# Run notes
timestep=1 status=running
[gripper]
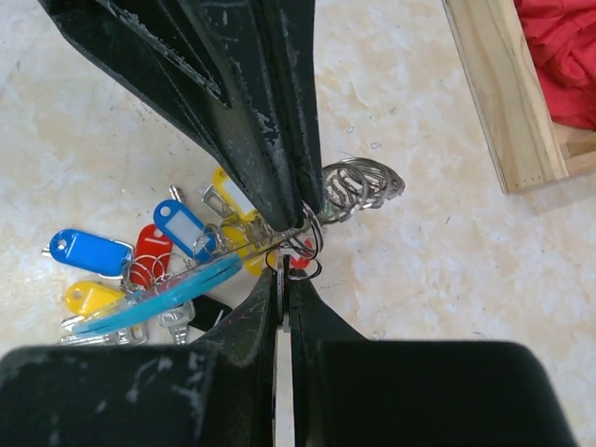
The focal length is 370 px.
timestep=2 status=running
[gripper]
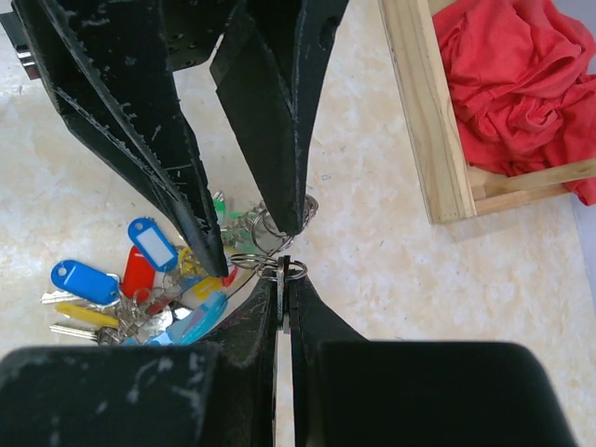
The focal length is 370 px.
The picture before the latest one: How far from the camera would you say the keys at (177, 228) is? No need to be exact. 24 cm
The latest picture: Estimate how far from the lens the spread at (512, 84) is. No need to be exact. 38 cm
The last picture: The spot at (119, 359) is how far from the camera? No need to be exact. 3 cm
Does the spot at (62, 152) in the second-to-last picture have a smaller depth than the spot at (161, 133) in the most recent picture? No
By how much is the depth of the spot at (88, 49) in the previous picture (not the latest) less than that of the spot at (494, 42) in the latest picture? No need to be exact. 28 cm
